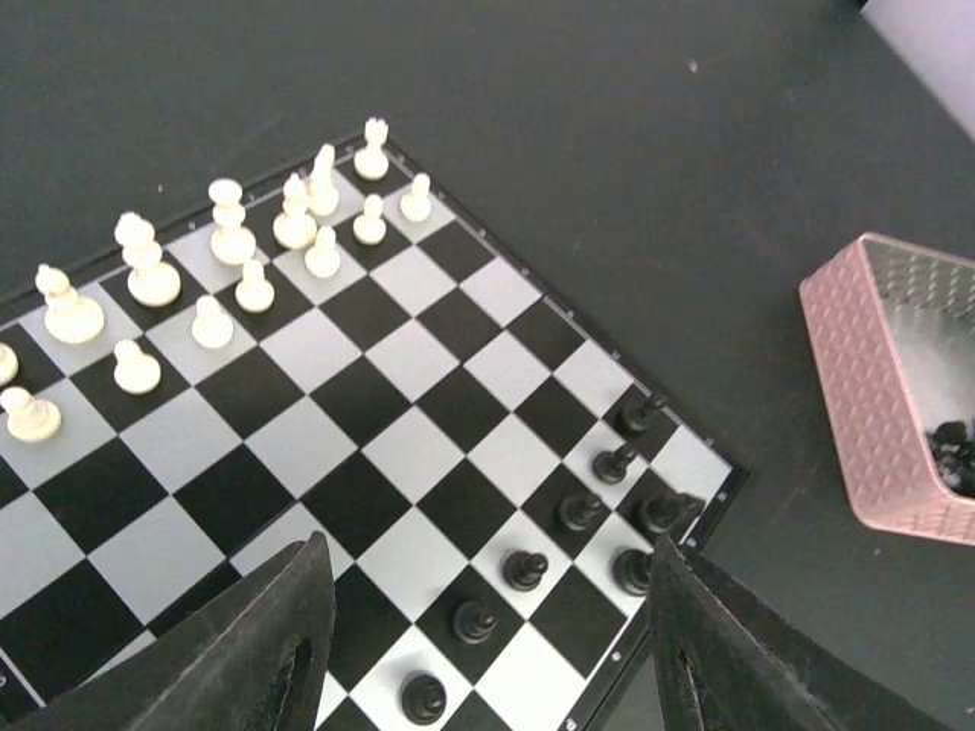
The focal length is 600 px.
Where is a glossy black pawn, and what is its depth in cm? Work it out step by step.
Position in the image: (476, 620)
Edges: (458, 608), (487, 637)
Span in the image = √((487 - 458)² + (637 - 608)²) = 41 px
Physical span ≈ 1.5 cm
Distance = focal length × physical span / span in the image = 600 × 1.5 / 41 = 22.0 cm
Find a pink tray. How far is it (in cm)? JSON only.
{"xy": [922, 320], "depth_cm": 41.5}
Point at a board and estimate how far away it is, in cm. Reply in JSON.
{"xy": [418, 402], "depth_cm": 26.2}
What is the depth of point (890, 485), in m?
0.303
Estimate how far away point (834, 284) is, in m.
0.361
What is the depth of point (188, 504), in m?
0.217
